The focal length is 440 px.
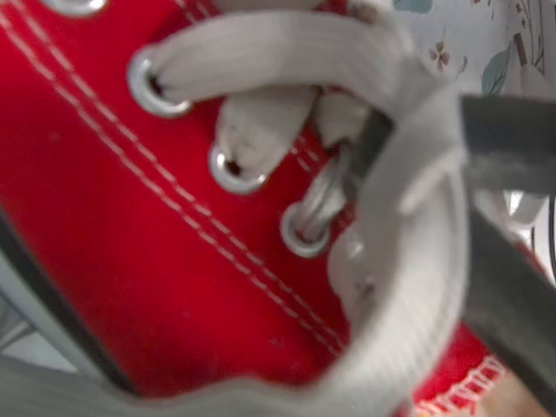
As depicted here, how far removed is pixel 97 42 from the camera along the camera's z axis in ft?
0.26

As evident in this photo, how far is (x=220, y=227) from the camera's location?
8.9 centimetres

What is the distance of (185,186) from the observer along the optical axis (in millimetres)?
87

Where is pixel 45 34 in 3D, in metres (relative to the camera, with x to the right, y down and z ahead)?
(-0.033, -0.024, 0.079)

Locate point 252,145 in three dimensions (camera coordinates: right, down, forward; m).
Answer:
(-0.004, -0.010, 0.085)

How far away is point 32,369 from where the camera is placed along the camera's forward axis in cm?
9.6

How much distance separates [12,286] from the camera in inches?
3.73

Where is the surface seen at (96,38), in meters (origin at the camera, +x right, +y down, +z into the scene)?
(-0.026, -0.024, 0.079)

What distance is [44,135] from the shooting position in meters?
0.09

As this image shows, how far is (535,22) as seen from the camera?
0.20 meters

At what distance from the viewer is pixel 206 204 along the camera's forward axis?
88mm

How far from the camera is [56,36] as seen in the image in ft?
0.26
